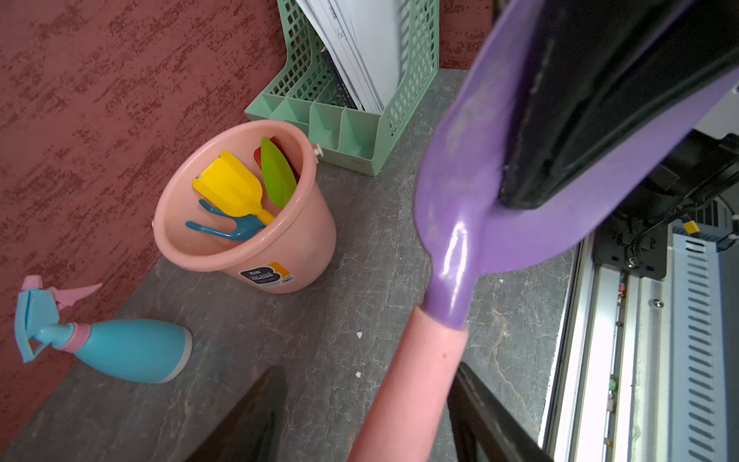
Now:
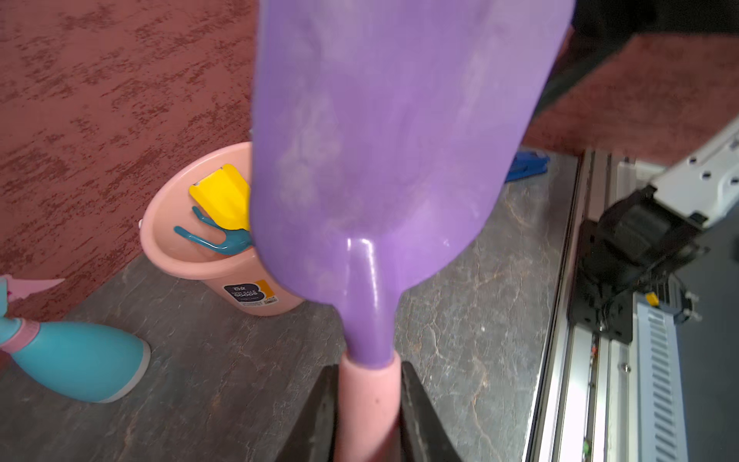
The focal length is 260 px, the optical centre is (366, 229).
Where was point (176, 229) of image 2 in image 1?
[187, 224]
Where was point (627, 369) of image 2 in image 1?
[659, 304]
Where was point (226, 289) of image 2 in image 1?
[243, 274]
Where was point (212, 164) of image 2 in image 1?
[209, 154]
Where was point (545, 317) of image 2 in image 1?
[567, 262]
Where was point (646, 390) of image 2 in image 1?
[680, 323]
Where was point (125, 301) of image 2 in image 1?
[162, 294]
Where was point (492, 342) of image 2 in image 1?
[512, 293]
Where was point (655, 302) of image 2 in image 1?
[695, 230]
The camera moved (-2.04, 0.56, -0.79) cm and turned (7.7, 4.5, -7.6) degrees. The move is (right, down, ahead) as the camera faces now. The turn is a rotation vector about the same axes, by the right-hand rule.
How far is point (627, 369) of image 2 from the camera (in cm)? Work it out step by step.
Same point in image 1: (659, 304)
Lens distortion: small, but non-square pixels can throw off triangulation
Depth ≈ 33.4 cm
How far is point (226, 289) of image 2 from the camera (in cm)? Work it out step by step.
Same point in image 1: (243, 274)
Lens distortion: small
With the camera's turn undone = (243, 274) rotated by (-7.7, -4.5, 7.6) degrees = (205, 294)
Parallax in x = 205 - 226 = -21 px
Pixels from centre = 205 - 366 = -161 px
Depth = (focal length * move right - pixels from centre * move ahead) / parallax = (260 * (-2.04) - (-161) * (-0.79)) / (-21) = (-530.4 - 127.19) / (-21) = -657.59 / (-21) = 31.3 cm
